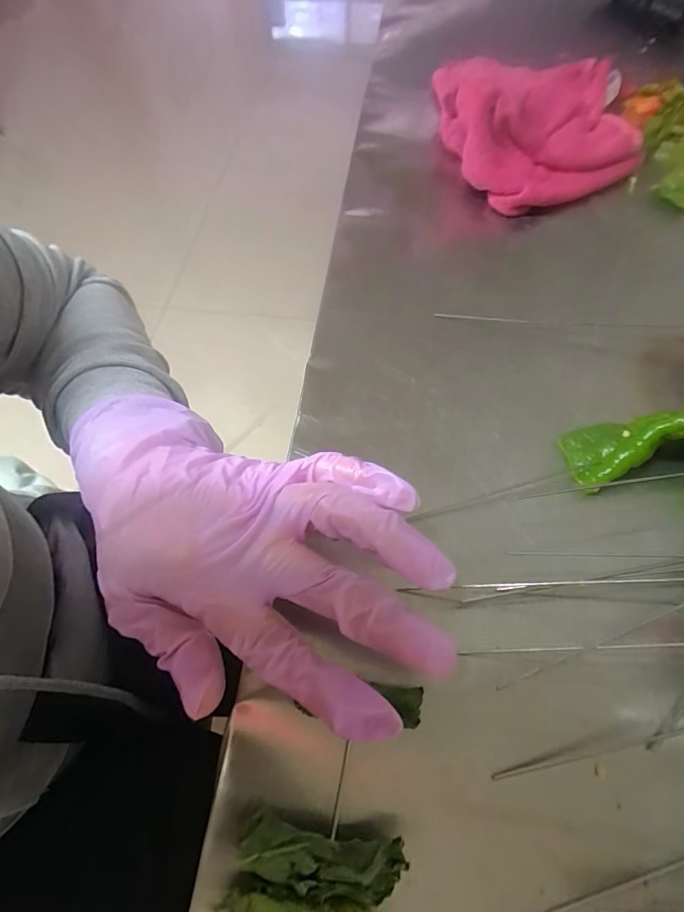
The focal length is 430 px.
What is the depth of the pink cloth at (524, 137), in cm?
33.2
